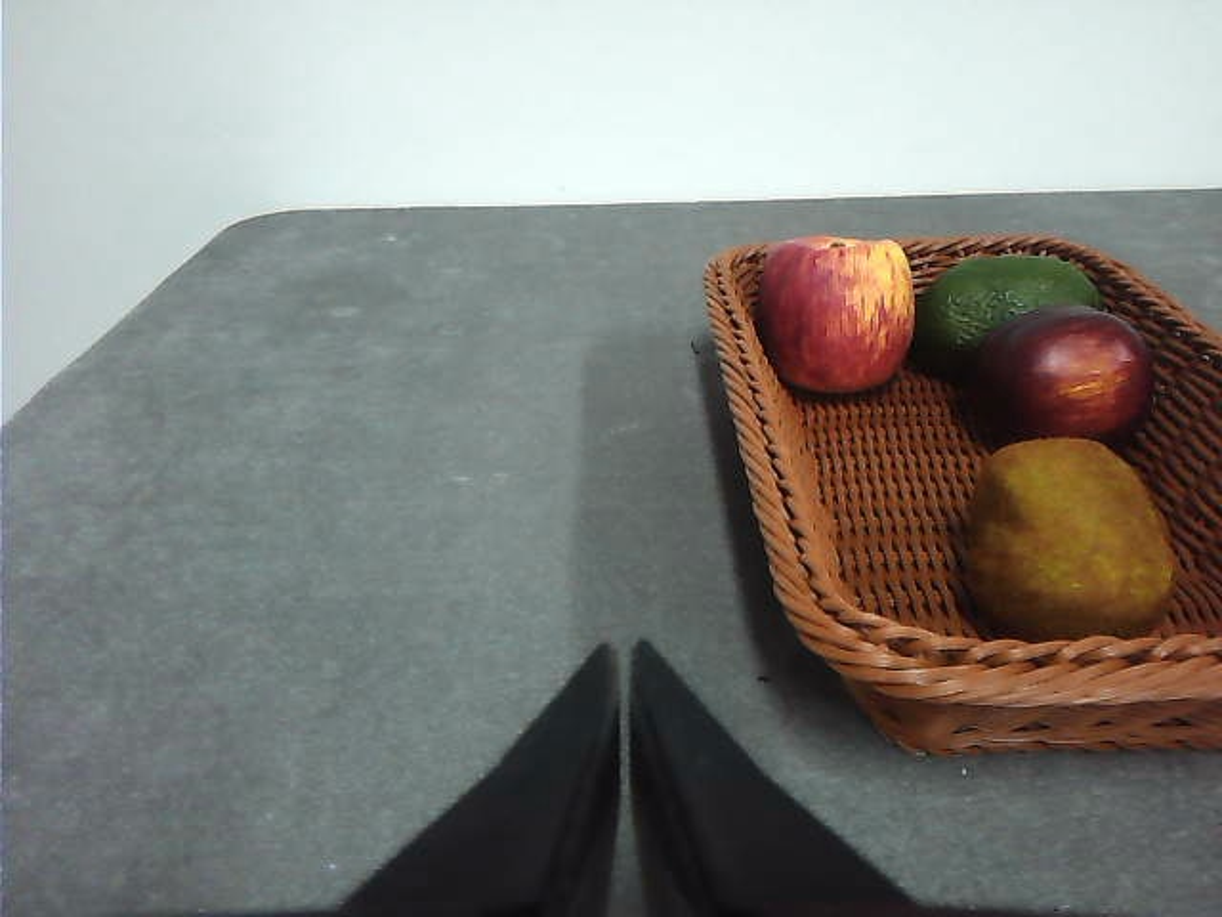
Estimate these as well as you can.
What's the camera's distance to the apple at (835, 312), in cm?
37.0 cm, roughly.
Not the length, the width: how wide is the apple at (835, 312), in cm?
Probably around 6.8 cm.
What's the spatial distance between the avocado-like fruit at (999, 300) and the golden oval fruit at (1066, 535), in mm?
I'd say 166 mm.
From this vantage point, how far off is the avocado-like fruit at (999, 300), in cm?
Its depth is about 38.4 cm.
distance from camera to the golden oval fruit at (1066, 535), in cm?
That's 25.0 cm.
